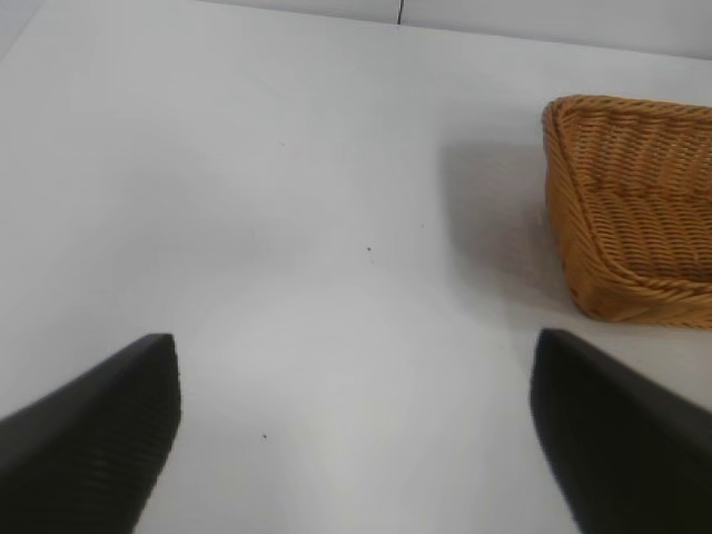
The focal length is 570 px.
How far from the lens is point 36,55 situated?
22.79 inches

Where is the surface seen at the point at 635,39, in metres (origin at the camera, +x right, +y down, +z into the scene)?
(0.330, -0.256, 0.697)

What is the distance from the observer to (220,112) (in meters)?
0.554

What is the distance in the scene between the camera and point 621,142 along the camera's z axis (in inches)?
19.61

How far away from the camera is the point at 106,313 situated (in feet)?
1.362

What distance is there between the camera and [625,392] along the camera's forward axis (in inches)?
3.62

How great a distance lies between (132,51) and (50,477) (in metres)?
0.604

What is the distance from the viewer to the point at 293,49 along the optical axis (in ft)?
2.066

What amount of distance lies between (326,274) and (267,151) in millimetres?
146

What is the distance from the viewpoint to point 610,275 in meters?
0.376

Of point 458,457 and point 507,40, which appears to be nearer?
point 458,457

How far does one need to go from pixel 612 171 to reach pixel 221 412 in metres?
0.386

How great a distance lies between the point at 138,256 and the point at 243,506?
204 millimetres

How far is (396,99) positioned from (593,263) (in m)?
0.290

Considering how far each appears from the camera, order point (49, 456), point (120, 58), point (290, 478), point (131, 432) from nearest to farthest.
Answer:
point (49, 456) < point (131, 432) < point (290, 478) < point (120, 58)

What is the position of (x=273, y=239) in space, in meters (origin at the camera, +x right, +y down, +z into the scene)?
(-0.070, -0.011, 0.467)

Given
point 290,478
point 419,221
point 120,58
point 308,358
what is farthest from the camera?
point 120,58

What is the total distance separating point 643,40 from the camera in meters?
0.697

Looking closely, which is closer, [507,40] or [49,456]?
[49,456]

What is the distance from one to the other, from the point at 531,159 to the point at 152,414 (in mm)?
503

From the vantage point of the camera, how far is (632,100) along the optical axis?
477mm

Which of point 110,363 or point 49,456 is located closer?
point 49,456

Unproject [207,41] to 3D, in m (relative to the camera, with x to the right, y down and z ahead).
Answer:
(-0.162, -0.226, 0.621)
